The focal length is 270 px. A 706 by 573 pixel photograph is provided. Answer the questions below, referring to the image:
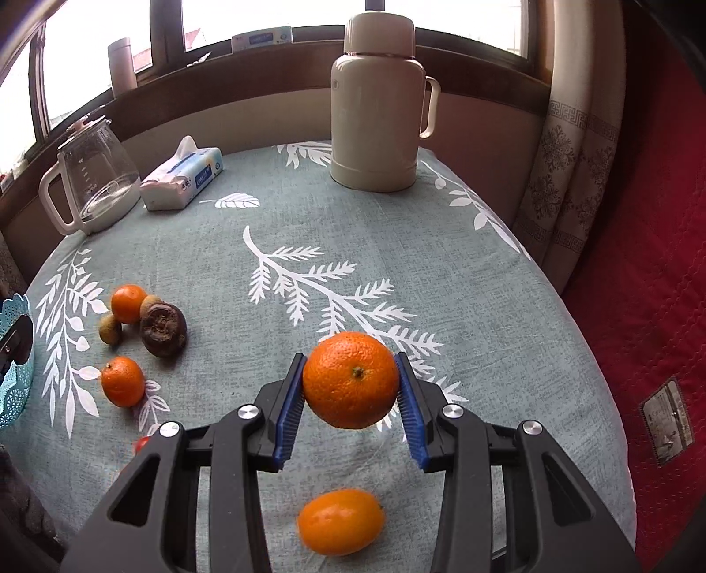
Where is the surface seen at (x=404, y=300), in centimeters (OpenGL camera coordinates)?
(4.4, -0.8, -22.0)

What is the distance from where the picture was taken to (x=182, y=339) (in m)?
0.183

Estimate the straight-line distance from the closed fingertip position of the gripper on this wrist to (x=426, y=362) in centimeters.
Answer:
7.7

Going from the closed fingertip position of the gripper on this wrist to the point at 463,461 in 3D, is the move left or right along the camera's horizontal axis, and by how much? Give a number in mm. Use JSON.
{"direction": "right", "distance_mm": 27}

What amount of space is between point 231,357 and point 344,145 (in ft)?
0.931

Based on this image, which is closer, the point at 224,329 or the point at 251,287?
the point at 224,329

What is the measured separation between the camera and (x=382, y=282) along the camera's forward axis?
0.230 metres

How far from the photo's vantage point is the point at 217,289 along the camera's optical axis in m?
0.228

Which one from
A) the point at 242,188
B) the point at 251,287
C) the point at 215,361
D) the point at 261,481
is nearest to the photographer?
the point at 261,481

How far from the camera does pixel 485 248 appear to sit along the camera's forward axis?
25.8 cm

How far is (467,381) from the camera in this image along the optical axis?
172 millimetres

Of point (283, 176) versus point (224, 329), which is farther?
point (283, 176)

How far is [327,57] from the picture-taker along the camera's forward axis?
1.329 feet

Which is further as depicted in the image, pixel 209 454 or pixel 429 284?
pixel 429 284

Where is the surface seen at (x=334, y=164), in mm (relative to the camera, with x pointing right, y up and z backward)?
(-22, 176, -349)

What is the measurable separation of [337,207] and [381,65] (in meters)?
0.182

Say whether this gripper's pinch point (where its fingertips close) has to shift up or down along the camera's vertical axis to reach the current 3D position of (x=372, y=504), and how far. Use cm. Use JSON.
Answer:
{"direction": "down", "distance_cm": 6.9}

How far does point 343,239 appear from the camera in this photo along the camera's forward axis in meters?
0.271

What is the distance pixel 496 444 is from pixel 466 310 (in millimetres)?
162

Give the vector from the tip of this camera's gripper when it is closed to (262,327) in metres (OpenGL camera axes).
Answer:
(-0.069, 0.008, -0.071)

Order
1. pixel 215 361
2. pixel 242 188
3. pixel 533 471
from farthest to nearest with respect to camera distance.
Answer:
pixel 242 188
pixel 215 361
pixel 533 471

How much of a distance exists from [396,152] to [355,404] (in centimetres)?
31.4

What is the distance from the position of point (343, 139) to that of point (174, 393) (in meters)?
0.334

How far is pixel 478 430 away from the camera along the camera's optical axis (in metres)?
0.065

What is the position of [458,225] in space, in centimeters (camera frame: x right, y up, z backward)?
(12.1, 7.4, -28.3)

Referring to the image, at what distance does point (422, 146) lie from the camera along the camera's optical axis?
603mm

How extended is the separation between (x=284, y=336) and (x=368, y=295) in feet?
0.249
